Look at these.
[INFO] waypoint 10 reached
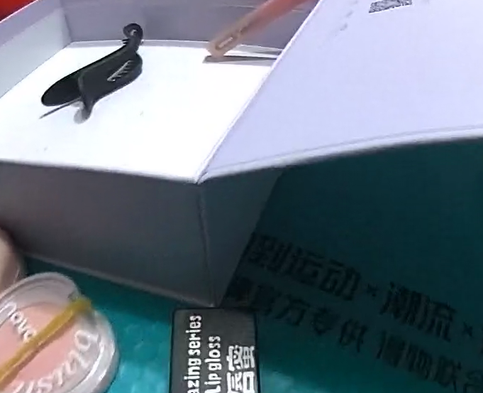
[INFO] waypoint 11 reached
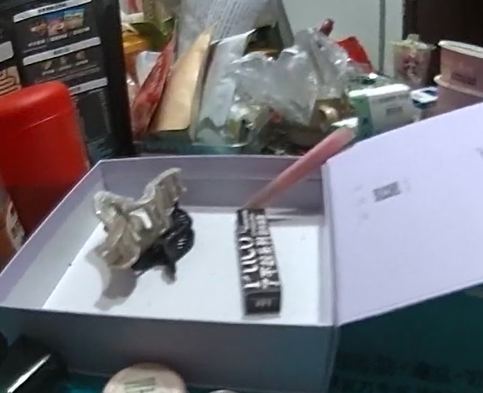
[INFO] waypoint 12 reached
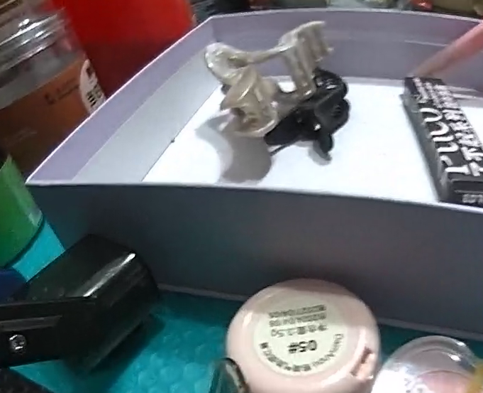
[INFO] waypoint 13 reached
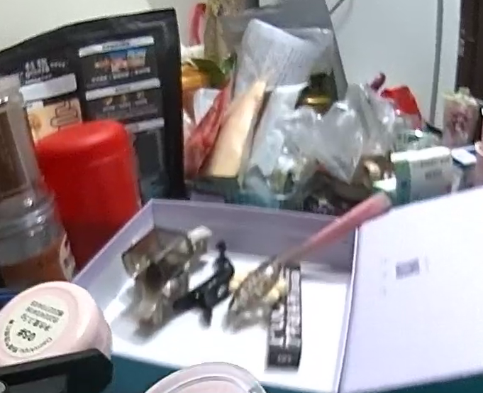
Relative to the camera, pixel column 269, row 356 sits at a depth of thirty-one centimetres.
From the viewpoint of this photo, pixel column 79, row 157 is thirty-nine centimetres away.
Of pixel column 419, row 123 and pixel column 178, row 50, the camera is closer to pixel column 178, row 50.
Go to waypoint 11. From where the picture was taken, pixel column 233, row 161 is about forty-one centimetres away.
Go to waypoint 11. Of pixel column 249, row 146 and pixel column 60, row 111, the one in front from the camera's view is pixel column 60, row 111.
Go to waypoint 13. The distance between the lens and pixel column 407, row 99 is eighty-three centimetres.
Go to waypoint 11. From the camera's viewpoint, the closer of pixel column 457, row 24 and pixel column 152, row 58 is pixel column 152, row 58.
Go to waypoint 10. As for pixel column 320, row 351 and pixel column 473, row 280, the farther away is pixel column 473, row 280.
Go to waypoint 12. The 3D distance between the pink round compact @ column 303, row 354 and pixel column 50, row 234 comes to eighteen centimetres.
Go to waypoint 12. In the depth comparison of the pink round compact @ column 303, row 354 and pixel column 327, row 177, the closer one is the pink round compact @ column 303, row 354.
